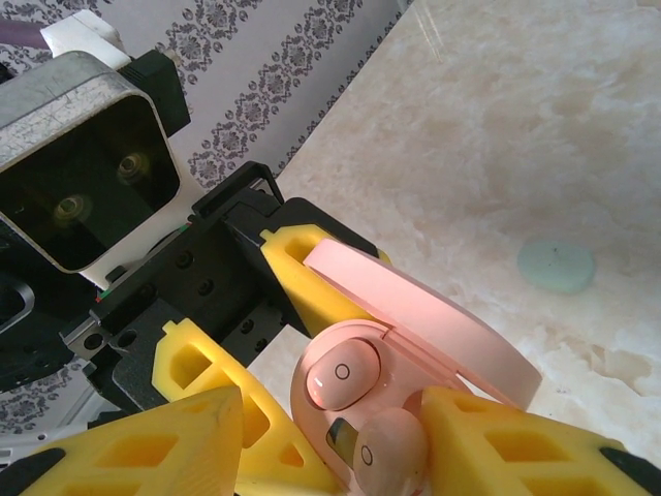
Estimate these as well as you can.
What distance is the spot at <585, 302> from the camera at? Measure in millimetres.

Roughly 341 millimetres

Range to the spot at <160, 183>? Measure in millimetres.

Roughly 118 millimetres

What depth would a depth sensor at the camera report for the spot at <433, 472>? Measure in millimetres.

Roughly 84 millimetres

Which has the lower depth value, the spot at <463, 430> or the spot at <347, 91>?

The spot at <463, 430>

